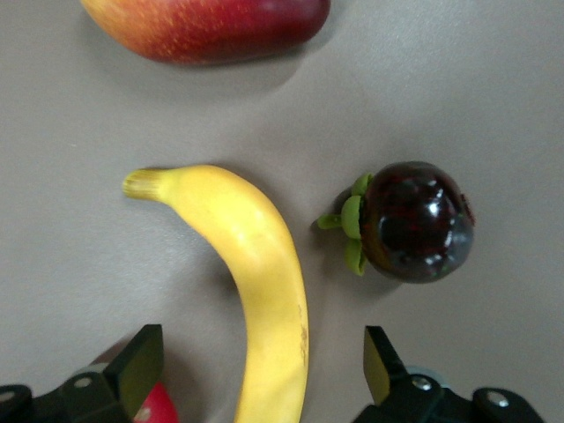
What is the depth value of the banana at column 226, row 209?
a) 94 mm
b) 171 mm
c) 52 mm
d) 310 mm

b

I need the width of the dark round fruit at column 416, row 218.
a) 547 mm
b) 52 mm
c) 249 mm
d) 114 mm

b

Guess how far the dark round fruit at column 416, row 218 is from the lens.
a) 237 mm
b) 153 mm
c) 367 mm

b

